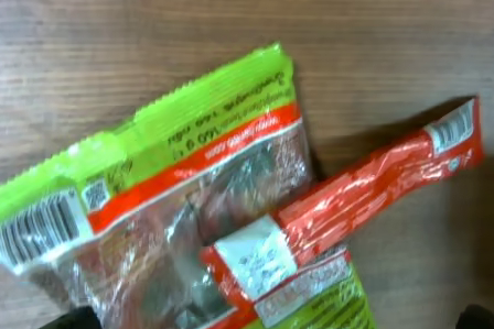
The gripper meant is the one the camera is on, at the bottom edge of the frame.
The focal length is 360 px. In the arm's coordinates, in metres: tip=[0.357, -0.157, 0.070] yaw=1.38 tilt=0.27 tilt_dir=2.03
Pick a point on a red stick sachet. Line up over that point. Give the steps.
Red stick sachet: pixel (254, 258)
Where the gripper would land: (251, 246)
Error right in the picture ≈ 0.001 m
Error up in the picture ≈ -0.005 m
Picture right, in the arm's axes = (cos(yaw), sin(yaw)) = (cos(1.38), sin(1.38)) = (0.190, 0.982)
Picture up, in the arm's axes = (-sin(yaw), cos(yaw)) = (-0.982, 0.190)
Move = error right × picture right + error up × picture up = 0.001 × (0.190, 0.982) + (-0.005) × (-0.982, 0.190) = (0.005, 0.000) m
New position = tip + move = (0.357, -0.157) + (0.005, 0.000) = (0.362, -0.157) m
Length of the move = √(0.005² + 0.000²) = 0.005 m
Lined up before the move (within 0.02 m)? 0.005 < 0.02, so yes
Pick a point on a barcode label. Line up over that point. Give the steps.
Barcode label: pixel (450, 131)
Where the gripper would land: (251, 246)
Error right in the picture ≈ 0.092 m
Error up in the picture ≈ 0.043 m
Picture right, in the arm's axes = (cos(yaw), sin(yaw)) = (cos(1.38), sin(1.38)) = (0.190, 0.982)
Picture up, in the arm's axes = (-sin(yaw), cos(yaw)) = (-0.982, 0.190)
Move = error right × picture right + error up × picture up = 0.092 × (0.190, 0.982) + 0.043 × (-0.982, 0.190) = (-0.025, 0.099) m
New position = tip + move = (0.357, -0.157) + (-0.025, 0.099) = (0.332, -0.058) m
Length of the move = √((-0.025)² + 0.099²) = 0.102 m
Lined up before the move (within 0.02 m)? 0.102 ≥ 0.02, so no
